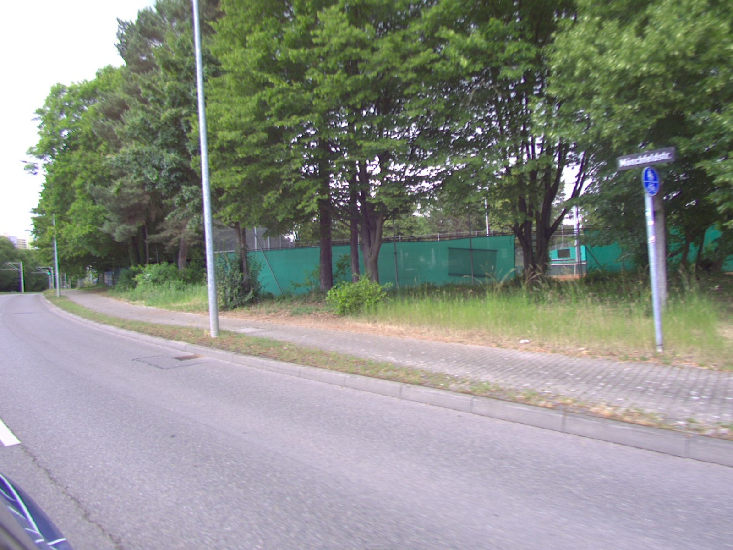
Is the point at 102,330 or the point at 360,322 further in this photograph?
the point at 102,330

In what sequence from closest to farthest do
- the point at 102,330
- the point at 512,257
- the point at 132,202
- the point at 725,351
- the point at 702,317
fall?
the point at 725,351 → the point at 702,317 → the point at 102,330 → the point at 512,257 → the point at 132,202

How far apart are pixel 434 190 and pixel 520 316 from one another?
6.15 m

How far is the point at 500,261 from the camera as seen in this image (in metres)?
18.1

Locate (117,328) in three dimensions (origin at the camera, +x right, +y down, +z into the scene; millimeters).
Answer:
(-7172, 1512, 13455)

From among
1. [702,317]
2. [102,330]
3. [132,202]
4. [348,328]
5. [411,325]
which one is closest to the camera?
[702,317]

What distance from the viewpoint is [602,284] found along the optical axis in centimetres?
1469

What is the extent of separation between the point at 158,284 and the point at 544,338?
2422cm

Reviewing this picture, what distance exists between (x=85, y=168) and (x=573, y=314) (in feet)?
100

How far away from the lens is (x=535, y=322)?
27.6 feet

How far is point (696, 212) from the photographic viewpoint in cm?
1116

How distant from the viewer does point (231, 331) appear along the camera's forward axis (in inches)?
440

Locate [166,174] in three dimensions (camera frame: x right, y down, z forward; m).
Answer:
(-6.07, -2.95, 14.08)

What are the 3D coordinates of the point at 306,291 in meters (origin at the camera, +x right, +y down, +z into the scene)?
(-2.41, 0.65, 18.56)

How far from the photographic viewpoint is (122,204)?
25534mm

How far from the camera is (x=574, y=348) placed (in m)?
7.12

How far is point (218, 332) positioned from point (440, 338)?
5245 mm

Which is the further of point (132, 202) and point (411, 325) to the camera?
point (132, 202)

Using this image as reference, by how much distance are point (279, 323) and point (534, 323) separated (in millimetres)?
6849

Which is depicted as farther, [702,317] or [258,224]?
[258,224]

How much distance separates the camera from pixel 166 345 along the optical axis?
415 inches

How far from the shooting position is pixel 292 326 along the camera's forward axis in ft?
38.4

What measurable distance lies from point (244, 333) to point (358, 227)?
21.7ft
